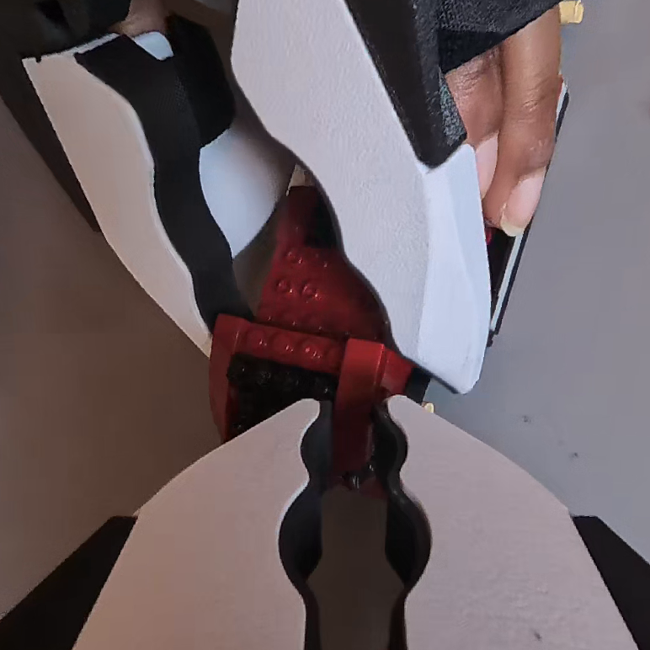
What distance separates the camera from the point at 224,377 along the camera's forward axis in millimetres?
166

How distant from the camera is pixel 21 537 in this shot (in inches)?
9.59

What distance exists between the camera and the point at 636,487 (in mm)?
143

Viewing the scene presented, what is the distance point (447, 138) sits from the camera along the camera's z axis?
0.399 feet

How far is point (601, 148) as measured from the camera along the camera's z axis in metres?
0.18

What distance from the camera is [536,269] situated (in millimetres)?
174

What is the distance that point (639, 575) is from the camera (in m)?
0.08

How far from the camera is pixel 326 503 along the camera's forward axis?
0.18 metres
